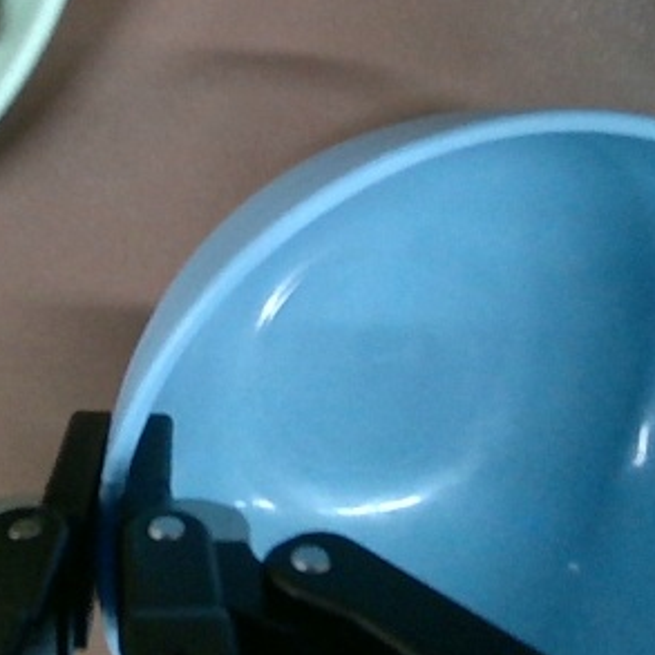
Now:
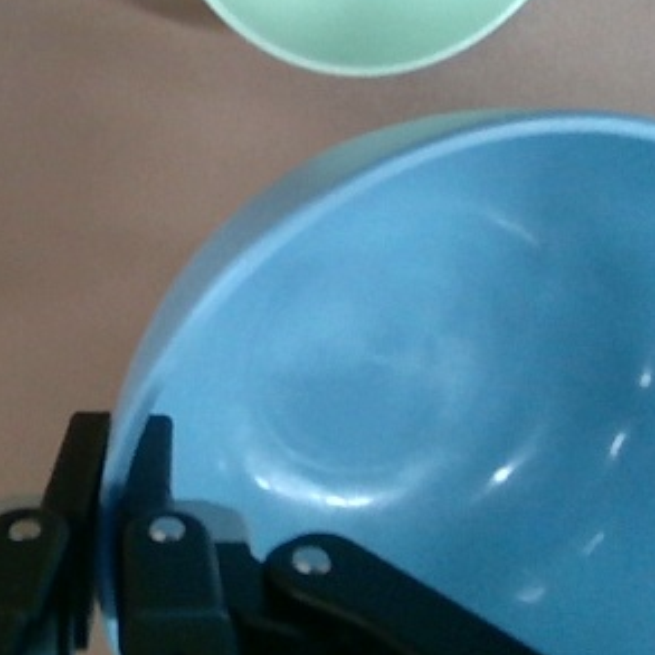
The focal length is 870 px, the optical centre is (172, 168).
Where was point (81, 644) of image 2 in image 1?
on the gripper
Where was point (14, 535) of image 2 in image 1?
on the gripper
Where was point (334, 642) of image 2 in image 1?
on the gripper
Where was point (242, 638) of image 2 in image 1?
on the gripper
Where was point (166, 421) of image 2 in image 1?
on the gripper
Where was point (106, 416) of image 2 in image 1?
on the gripper
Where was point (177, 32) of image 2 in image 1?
out of view
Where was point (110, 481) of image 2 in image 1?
on the gripper
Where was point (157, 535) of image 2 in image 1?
on the gripper
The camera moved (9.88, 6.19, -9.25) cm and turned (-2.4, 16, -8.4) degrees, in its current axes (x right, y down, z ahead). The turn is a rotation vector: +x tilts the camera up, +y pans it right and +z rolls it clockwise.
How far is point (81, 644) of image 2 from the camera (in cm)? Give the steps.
In image 1: it moves with the camera, so can't triangulate
Estimated depth ≈ 13.1 cm
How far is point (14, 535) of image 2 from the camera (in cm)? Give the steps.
In image 1: it moves with the camera, so can't triangulate
Estimated depth ≈ 11.7 cm
